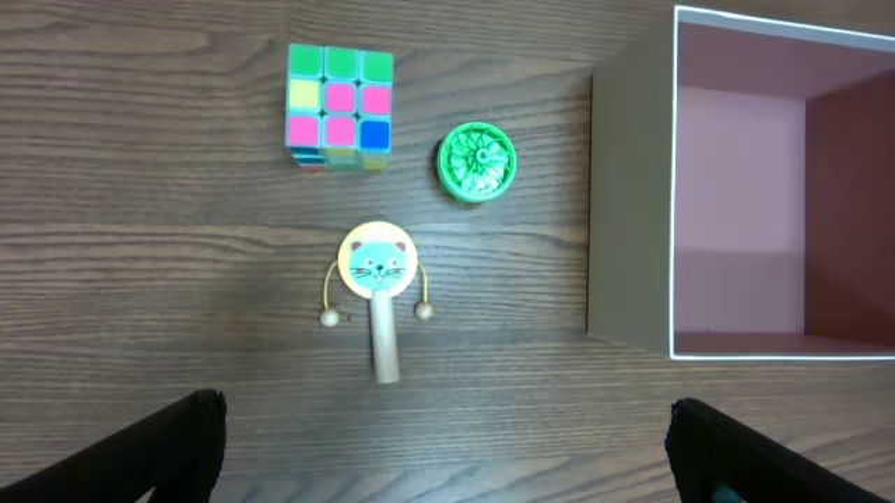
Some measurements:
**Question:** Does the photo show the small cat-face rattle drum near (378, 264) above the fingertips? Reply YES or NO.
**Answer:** YES.

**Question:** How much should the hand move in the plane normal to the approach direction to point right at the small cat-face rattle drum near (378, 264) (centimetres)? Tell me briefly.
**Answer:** Move the gripper 4.6 cm left and 6.4 cm down.

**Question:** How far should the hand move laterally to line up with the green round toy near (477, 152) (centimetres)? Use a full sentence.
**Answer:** To be in line with the green round toy near (477, 152), the fingertips should slide 1.8 cm right.

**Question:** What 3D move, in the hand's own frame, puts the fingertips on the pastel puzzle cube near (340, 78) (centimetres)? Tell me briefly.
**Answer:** Go 5.9 cm left, 4.9 cm up and 19.3 cm forward.

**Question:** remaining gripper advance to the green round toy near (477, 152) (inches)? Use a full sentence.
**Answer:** The fingertips would draw even with the green round toy near (477, 152) after a forward move of 8.7 in.

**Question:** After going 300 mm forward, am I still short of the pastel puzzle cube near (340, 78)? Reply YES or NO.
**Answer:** NO.

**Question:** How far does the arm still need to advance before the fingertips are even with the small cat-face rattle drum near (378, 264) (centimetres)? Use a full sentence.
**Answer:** The remaining forward travel before the fingers are even with the small cat-face rattle drum near (378, 264) is 18.9 cm.

